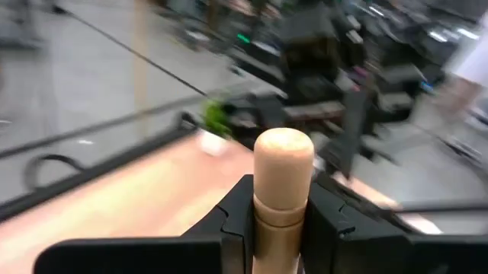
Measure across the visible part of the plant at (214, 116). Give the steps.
Actual size ~ 8.5 cm
Edge pixels: (210, 101), (220, 136)
Size in pixels = sqrt((220 - 210)**2 + (136 - 101)**2) = 36 px
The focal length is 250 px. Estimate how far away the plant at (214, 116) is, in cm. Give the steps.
Distance = focal length * actual size / size in pixels = 250 * 8.5 / 36 = 59.0 cm
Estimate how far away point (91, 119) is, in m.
1.920
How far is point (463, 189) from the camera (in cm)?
297.4
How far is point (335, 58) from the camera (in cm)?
22.0
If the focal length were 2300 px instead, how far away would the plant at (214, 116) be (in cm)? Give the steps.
Distance = focal length * actual size / size in pixels = 2300 * 8.5 / 36 = 543.1 cm
